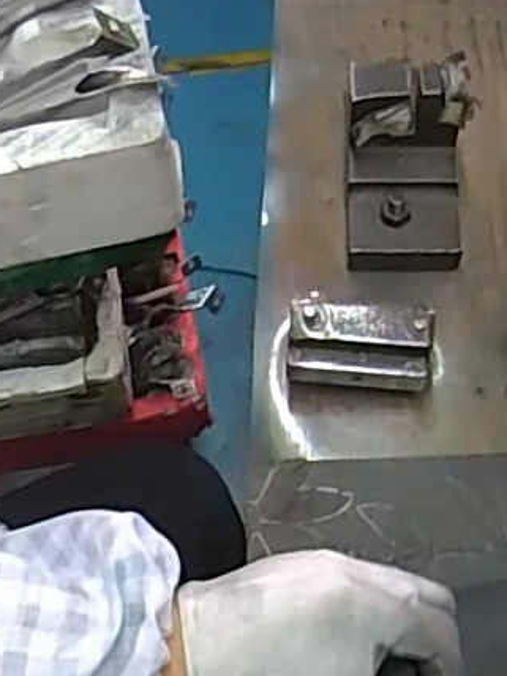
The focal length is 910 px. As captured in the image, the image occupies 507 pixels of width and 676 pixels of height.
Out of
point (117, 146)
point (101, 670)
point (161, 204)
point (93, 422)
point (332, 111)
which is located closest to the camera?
point (101, 670)

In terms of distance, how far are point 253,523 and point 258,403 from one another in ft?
0.212

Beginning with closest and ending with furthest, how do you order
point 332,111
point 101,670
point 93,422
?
point 101,670
point 332,111
point 93,422

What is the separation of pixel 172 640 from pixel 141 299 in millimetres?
428

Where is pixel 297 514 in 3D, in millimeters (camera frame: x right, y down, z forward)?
(22, 88, 456)

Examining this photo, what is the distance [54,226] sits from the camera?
0.468 m

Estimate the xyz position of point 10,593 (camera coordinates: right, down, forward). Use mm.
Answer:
(-93, 98, 353)

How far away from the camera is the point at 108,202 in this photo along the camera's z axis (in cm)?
46.2

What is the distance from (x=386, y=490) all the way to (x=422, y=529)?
0.026 m

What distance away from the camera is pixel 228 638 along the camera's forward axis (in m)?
0.354

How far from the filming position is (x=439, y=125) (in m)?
0.502

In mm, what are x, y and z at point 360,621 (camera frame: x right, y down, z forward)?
(41, 109, 352)

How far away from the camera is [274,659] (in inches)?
13.82

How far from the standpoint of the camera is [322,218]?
52.2cm

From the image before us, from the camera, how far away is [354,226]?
1.661 ft

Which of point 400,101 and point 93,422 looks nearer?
point 400,101

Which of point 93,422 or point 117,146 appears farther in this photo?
point 93,422

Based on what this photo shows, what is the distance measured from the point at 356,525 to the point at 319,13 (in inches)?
13.40

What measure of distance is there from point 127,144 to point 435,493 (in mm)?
227

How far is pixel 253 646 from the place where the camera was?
35.1 centimetres

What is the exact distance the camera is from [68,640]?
0.350m

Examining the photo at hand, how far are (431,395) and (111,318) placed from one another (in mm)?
259

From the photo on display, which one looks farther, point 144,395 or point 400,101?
point 144,395
